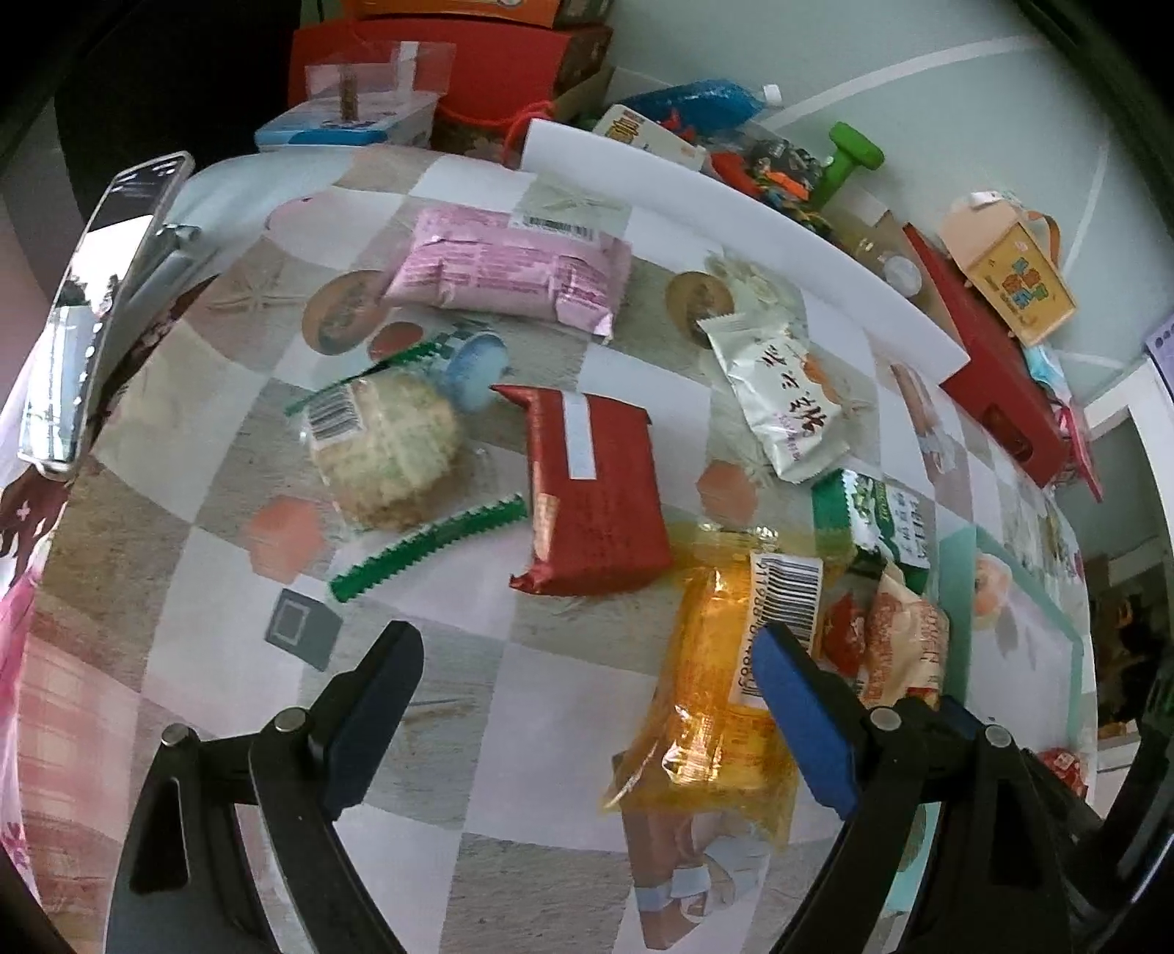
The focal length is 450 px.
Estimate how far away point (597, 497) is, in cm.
14.0
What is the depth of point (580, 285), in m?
0.17
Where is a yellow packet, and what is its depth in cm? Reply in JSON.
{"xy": [719, 704], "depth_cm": 12.4}
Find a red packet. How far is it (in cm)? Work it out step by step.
Position in the image: (596, 492)
Endpoints: (576, 394), (593, 595)
Span in the image = sqrt((593 - 576)**2 + (595 - 394)**2) = 202 px
Real span ~ 6.7 cm
Depth = focal length * real span / span in the image = 450 * 6.7 / 202 = 14.9 cm
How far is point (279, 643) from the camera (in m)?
0.12
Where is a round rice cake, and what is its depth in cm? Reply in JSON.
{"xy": [390, 446], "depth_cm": 12.9}
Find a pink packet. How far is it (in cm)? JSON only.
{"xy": [514, 266], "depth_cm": 15.9}
